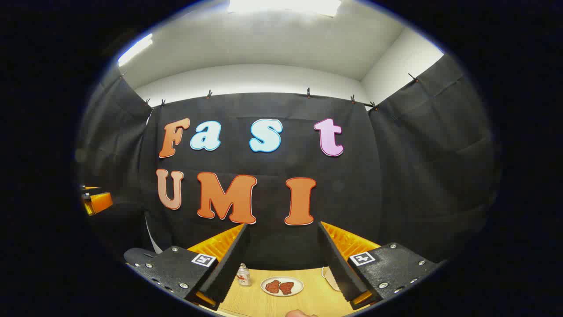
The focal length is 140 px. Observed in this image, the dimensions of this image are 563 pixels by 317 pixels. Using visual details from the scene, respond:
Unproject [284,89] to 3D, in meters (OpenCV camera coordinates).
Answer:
(0.036, -1.201, 1.821)

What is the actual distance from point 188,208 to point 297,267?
0.772 metres

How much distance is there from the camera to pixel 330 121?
893mm

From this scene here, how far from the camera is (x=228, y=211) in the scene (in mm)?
698

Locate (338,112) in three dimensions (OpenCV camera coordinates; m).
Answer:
(0.427, -0.422, 0.951)

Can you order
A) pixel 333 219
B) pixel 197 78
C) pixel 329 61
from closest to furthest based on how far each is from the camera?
1. pixel 333 219
2. pixel 197 78
3. pixel 329 61

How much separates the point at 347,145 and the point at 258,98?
714 mm

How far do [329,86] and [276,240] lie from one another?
252.0 centimetres

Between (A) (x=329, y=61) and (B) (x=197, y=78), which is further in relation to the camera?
(A) (x=329, y=61)

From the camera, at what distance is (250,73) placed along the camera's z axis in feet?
5.718

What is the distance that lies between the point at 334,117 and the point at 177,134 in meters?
1.112

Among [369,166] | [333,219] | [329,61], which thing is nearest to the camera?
[333,219]

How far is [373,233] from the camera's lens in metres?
0.662

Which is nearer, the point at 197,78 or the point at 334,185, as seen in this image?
the point at 334,185

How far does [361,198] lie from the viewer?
2.439 feet

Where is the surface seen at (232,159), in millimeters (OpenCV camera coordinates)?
(-278, -17, 764)

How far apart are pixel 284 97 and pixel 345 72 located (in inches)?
92.02

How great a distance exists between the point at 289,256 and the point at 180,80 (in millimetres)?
2740

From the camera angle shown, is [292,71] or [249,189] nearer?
[249,189]

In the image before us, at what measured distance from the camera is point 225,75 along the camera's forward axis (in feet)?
5.396

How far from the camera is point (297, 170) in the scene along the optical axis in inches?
30.55

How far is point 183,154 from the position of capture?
2.430ft

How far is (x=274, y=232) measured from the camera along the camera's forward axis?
67.9cm
